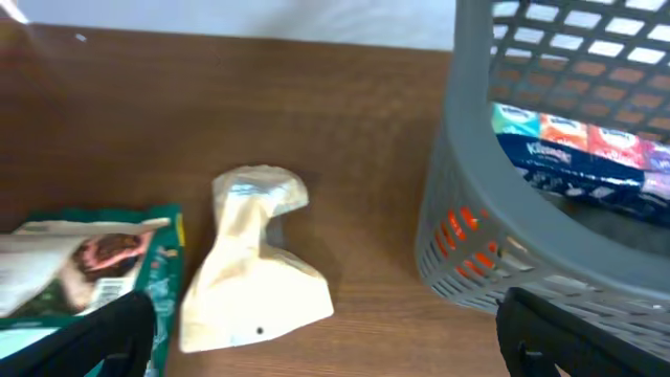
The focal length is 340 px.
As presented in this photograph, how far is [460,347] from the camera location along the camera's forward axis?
1.155 ft

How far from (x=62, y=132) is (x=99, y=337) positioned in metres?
0.522

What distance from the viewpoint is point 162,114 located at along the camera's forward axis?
484 mm

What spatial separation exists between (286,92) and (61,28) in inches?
16.09

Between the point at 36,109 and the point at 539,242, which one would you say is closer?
the point at 539,242

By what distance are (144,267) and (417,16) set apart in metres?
0.493

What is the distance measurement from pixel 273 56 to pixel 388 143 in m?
0.242

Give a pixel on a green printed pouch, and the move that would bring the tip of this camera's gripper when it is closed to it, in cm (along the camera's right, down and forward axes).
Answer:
[94, 261], offset (-22.6, 3.4, 22.1)

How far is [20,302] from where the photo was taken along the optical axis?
0.303 metres

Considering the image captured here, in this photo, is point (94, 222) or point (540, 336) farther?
point (94, 222)

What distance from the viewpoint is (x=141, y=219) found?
14.70 inches

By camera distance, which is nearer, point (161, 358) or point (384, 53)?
point (161, 358)

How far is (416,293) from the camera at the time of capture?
0.376 metres

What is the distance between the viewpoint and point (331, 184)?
0.437 meters

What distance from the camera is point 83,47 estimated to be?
1.786 feet

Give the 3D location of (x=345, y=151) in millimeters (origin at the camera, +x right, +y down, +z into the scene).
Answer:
(13, -51, 462)

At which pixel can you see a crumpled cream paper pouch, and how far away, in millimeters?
[257,278], 329 millimeters

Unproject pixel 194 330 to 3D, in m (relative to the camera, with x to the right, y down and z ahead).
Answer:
(-0.142, 0.141, 0.338)

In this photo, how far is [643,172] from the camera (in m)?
0.346
